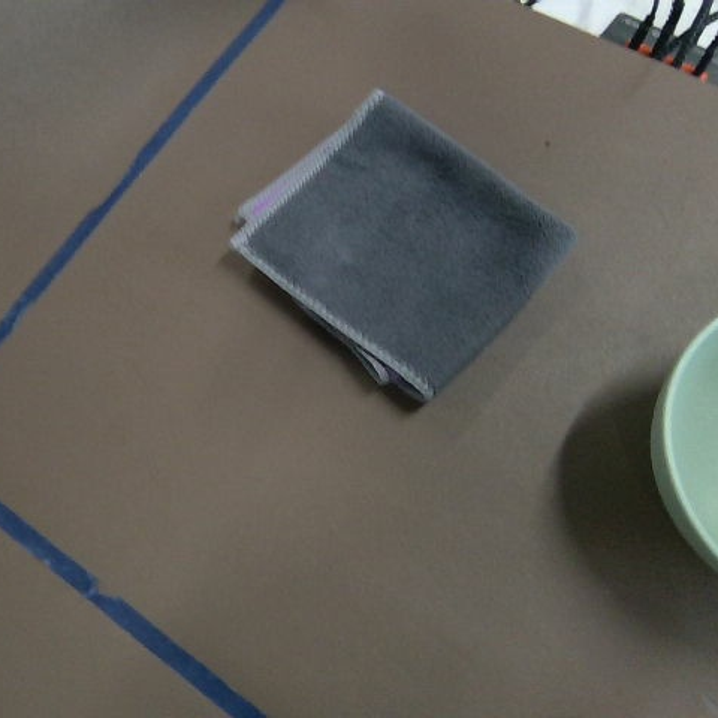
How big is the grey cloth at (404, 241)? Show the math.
Physical size ~ 13.0 cm
Opposite edges: (309, 155), (500, 329)
Size in pixels = sqrt((500 - 309)**2 + (329 - 155)**2) = 258 px
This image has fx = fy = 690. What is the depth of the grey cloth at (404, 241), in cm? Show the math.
Distance from the camera = focal length * physical size / size in pixels = 690 * 13.0 / 258 = 34.8 cm
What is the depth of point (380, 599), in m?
0.305
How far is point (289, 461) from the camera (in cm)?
32.5
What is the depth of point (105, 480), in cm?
33.0
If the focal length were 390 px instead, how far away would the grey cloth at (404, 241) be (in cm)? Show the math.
Distance from the camera = focal length * physical size / size in pixels = 390 * 13.0 / 258 = 19.7 cm
